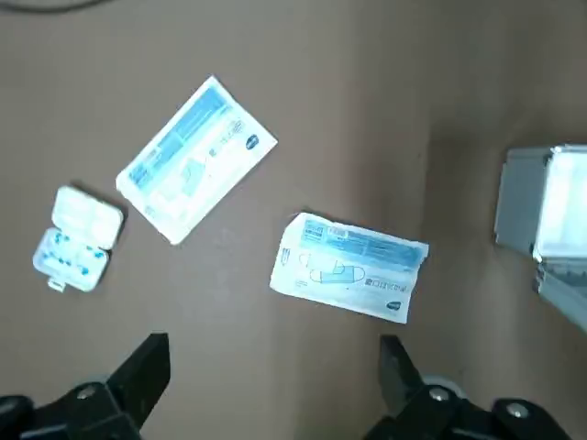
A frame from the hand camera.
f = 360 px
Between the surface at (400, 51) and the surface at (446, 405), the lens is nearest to the surface at (446, 405).
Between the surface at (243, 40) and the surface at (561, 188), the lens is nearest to the surface at (561, 188).
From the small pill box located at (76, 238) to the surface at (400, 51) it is 61.6 cm.
